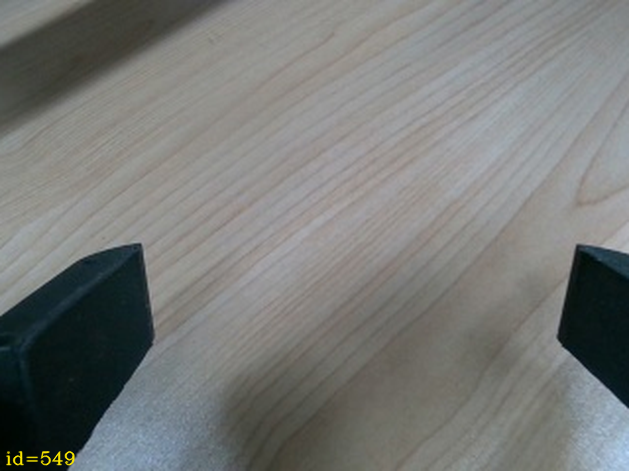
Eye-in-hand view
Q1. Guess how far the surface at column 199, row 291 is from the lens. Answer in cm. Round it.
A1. 14 centimetres.

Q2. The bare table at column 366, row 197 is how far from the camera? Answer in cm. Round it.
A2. 15 centimetres.

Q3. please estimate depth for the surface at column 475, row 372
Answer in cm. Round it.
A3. 11 centimetres.

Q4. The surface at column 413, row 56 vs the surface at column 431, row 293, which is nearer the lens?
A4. The surface at column 431, row 293.

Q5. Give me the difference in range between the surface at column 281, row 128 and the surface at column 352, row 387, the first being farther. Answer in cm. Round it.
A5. 6 centimetres.

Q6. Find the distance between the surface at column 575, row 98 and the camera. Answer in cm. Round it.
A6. 17 centimetres.

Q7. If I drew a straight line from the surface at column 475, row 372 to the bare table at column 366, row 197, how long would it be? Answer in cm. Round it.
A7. 7 centimetres.

